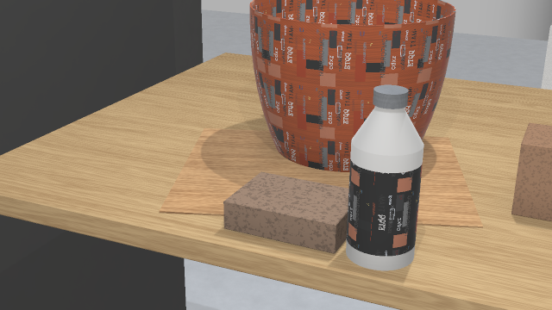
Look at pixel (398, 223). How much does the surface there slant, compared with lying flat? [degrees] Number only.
90

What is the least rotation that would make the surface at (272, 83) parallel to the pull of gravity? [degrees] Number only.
9

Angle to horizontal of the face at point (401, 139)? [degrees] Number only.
59

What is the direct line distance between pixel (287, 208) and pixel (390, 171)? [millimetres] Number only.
123

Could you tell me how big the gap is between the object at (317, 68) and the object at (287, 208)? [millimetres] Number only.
88

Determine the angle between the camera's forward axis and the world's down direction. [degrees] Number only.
69

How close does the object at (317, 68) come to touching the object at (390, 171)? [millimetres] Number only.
131

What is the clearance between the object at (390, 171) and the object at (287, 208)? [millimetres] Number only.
4

